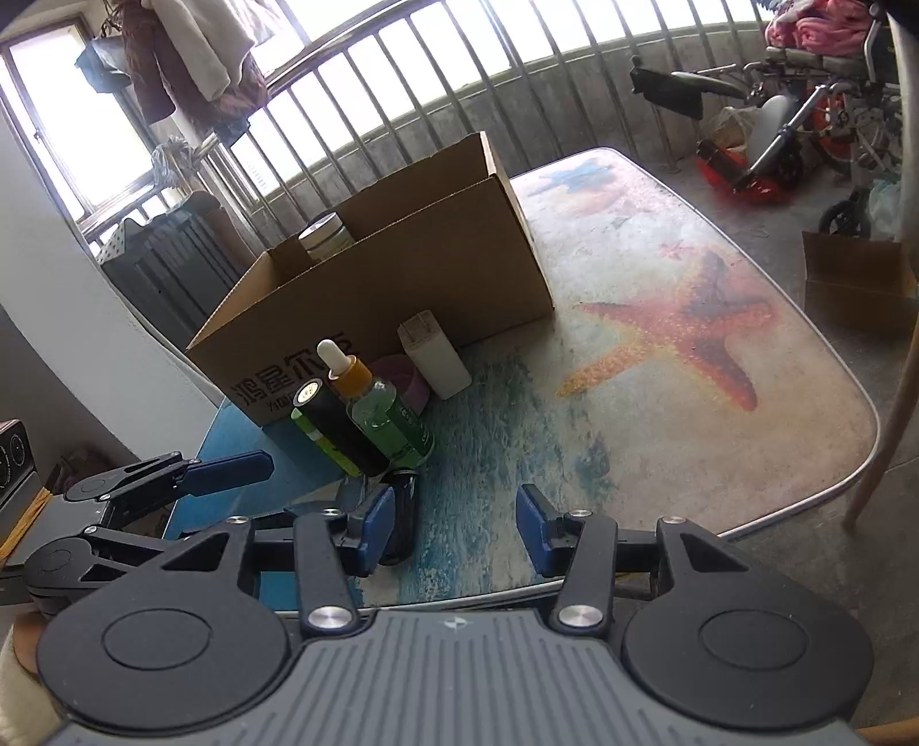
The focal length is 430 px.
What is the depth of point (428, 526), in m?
0.229
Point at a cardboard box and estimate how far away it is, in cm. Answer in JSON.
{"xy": [441, 234], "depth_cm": 26.4}
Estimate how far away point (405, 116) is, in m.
1.570
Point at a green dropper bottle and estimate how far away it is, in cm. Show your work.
Position in the image: (394, 428)
Endpoints: (351, 418), (393, 385)
Apparent span = √((393 - 351)² + (418 - 385)²) = 53 px
Actual span ≈ 3.1 cm
Distance from the camera = focal length · actual span / apparent span = 430 · 3.1 / 53 = 25.2 cm
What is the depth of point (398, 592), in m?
0.207
